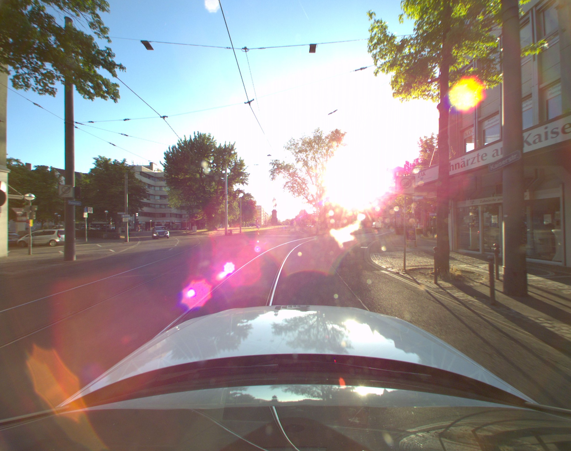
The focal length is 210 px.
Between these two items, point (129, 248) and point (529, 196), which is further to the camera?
point (129, 248)

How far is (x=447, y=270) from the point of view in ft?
20.4

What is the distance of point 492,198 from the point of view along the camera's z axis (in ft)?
29.8

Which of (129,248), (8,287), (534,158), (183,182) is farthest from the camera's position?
(183,182)

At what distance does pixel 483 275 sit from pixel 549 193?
170 inches

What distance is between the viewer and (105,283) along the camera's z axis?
5718mm

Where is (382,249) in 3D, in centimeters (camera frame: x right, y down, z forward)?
(583, 158, 1334)

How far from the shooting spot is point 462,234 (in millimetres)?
11011

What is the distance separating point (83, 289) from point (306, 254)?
8.45 m

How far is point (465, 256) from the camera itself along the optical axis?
9192 millimetres

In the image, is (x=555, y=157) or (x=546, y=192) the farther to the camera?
(x=546, y=192)

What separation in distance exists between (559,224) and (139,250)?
20.7m

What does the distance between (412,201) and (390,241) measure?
525 centimetres

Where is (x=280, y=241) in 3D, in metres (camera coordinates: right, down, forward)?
(-0.85, 1.63, 20.37)

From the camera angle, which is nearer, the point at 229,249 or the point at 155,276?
the point at 155,276

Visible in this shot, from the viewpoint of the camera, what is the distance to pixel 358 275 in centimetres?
655

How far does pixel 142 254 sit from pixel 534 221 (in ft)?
73.0

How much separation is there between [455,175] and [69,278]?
561 inches

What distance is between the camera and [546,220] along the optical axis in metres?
7.38

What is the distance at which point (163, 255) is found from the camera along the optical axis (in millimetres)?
11493

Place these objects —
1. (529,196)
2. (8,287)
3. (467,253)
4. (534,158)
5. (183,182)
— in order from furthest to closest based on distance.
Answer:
(183,182)
(467,253)
(529,196)
(534,158)
(8,287)

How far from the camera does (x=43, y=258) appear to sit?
11.2 m

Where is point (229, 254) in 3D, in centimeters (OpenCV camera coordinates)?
(-326, 159, 1154)
